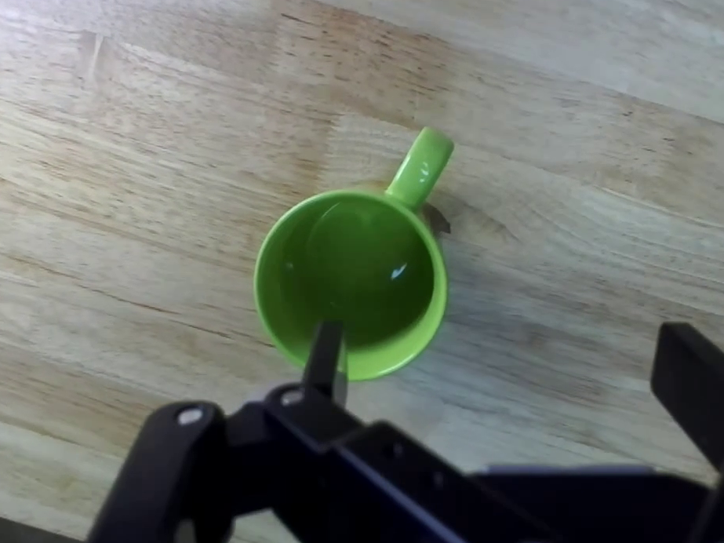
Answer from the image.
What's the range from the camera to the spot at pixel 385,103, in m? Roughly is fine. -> 0.33 m.
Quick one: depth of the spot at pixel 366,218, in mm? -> 339 mm.
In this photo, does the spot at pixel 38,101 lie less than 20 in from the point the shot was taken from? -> Yes.
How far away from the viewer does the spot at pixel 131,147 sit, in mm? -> 349 mm.
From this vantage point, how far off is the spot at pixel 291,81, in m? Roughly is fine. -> 0.33 m.
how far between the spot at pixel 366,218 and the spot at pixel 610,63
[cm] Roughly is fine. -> 16 cm.
